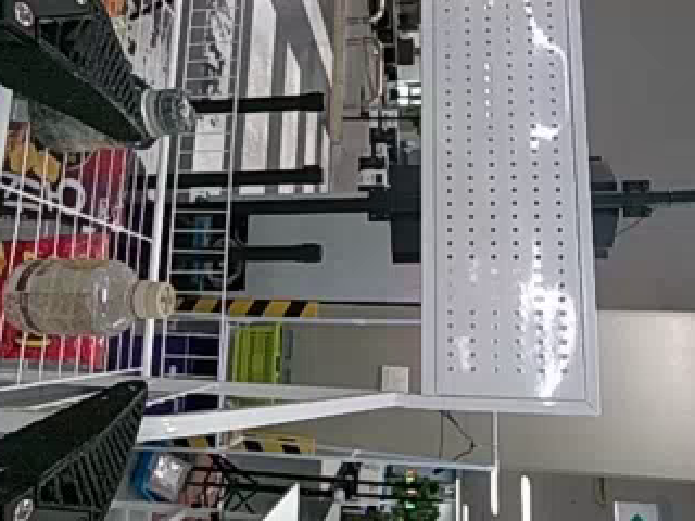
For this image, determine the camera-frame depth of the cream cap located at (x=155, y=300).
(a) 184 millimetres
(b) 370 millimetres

(b) 370 millimetres

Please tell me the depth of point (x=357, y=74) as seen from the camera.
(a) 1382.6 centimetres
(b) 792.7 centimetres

(b) 792.7 centimetres

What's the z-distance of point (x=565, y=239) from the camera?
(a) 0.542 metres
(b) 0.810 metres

(a) 0.542 metres

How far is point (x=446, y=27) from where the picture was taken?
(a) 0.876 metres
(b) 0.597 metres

(b) 0.597 metres

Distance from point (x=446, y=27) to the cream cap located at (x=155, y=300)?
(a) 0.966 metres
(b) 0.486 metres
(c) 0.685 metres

(b) 0.486 metres

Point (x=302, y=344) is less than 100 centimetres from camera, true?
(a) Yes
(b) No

(b) No

